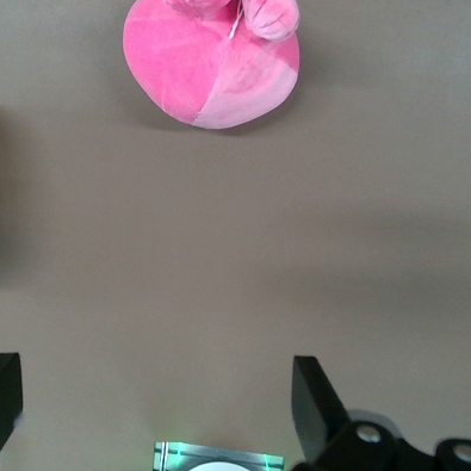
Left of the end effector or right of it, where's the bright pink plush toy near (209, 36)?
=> right
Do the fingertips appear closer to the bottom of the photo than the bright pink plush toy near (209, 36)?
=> yes
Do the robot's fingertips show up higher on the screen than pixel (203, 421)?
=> yes
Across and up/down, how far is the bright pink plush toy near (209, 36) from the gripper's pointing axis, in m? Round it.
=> 0.03 to the right, 0.17 up
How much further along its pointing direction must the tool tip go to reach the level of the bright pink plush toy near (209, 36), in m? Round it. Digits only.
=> 0.26
